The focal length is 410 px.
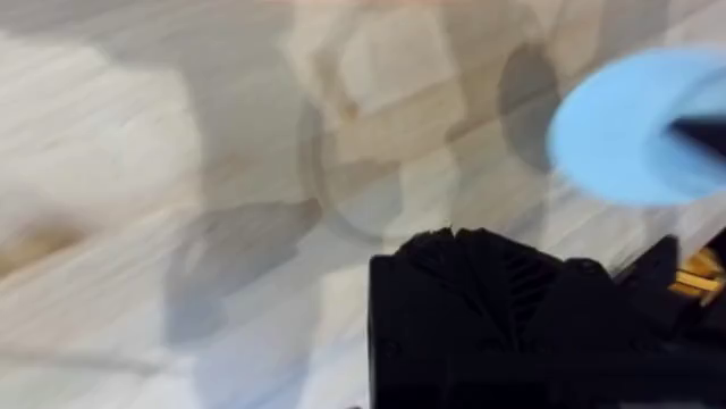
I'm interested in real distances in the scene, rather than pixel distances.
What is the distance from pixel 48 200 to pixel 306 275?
5.66 inches

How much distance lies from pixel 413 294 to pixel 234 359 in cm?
16.6

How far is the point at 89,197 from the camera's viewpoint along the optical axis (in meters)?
0.200

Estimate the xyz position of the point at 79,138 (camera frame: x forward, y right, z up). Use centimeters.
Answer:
(19.1, -13.0, 3.3)

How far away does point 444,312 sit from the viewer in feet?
0.456

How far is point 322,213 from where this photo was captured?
264 mm

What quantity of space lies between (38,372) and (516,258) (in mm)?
242

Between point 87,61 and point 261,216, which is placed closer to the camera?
point 87,61

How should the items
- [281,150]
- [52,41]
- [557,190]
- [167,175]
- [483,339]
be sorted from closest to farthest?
[483,339]
[52,41]
[167,175]
[281,150]
[557,190]

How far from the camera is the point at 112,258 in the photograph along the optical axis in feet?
0.699

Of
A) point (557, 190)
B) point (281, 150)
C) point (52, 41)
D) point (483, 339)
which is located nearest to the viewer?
point (483, 339)

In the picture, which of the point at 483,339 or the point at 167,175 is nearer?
the point at 483,339

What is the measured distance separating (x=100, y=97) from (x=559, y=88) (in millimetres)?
323

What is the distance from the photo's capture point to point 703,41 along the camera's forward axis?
1.393 feet

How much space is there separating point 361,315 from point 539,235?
0.187 m

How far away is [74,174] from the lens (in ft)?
0.638

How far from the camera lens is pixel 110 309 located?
0.721 ft

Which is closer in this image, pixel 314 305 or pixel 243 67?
pixel 243 67

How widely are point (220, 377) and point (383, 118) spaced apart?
0.195 m

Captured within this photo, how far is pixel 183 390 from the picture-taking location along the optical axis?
252 millimetres

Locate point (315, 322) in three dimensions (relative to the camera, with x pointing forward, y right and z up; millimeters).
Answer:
(285, -30, -78)

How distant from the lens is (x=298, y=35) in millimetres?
226

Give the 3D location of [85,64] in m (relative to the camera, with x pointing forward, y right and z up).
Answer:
(0.185, -0.122, 0.065)
